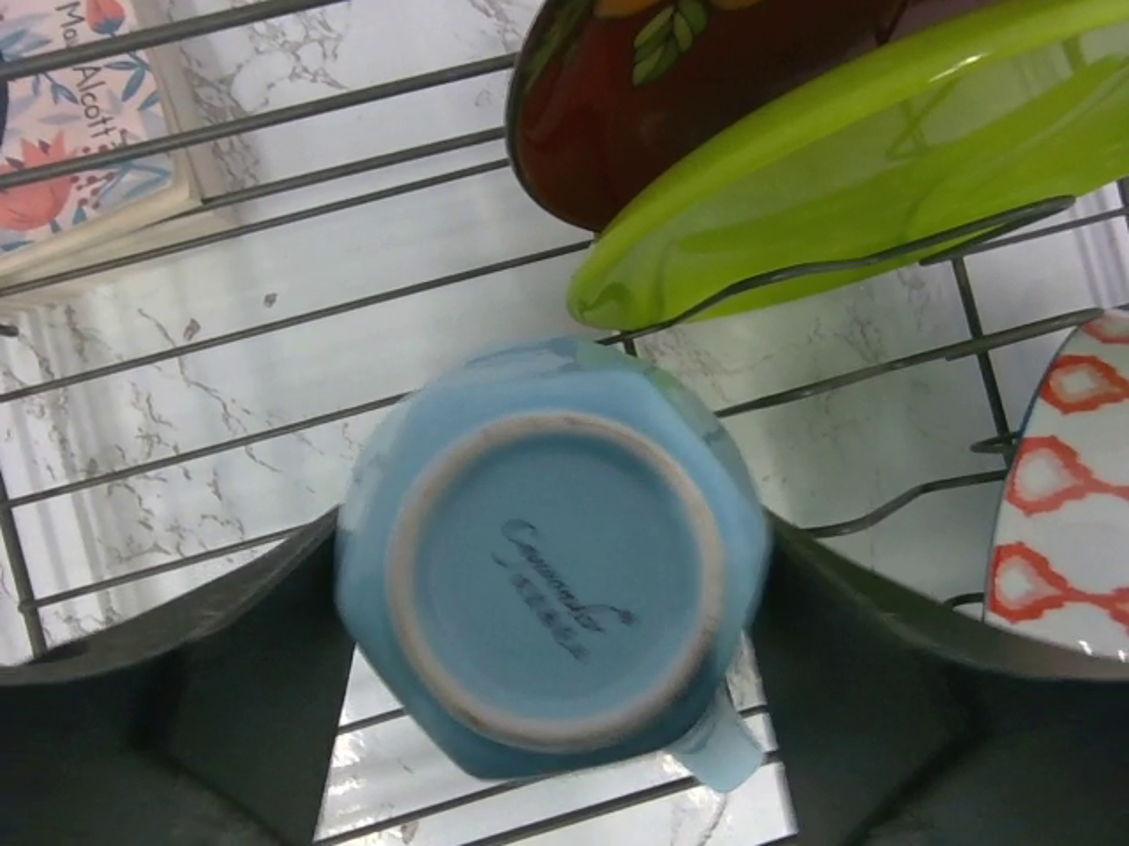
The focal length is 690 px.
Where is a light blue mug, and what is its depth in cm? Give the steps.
Position in the image: (554, 536)
Opposite edges: (340, 553), (765, 568)
Span in the image = sqrt((765 - 340)**2 + (568 - 553)**2) = 425 px
Physical span ~ 6.3 cm
Distance = focal length * physical span / span in the image = 690 * 6.3 / 425 = 10.2 cm
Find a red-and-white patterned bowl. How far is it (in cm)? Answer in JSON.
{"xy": [1061, 547], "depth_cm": 13.7}
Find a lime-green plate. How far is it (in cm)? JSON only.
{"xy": [994, 113], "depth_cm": 11.1}
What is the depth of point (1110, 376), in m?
0.144
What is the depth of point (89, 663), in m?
0.068
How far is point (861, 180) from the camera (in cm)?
12.1
